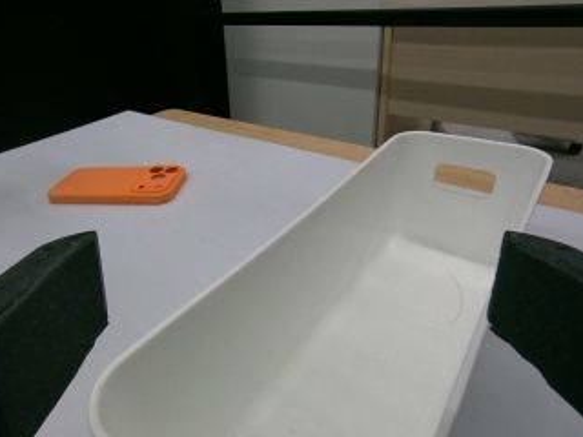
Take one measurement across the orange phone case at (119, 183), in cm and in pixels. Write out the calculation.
Real size ≈ 15.2 cm
Opposite edges: (57, 183), (183, 183)
Size in the image = 183 − 57 = 126 px
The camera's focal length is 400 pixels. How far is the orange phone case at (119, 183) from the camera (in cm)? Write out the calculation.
Depth = focal length × real size / size in the image = 400 × 15.2 / 126 = 48.3 cm
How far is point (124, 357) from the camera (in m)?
0.135
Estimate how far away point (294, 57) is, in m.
1.627
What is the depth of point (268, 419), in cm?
20.7
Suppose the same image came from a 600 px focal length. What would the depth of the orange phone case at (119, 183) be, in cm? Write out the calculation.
Depth = focal length × real size / size in the image = 600 × 15.2 / 126 = 72.4 cm
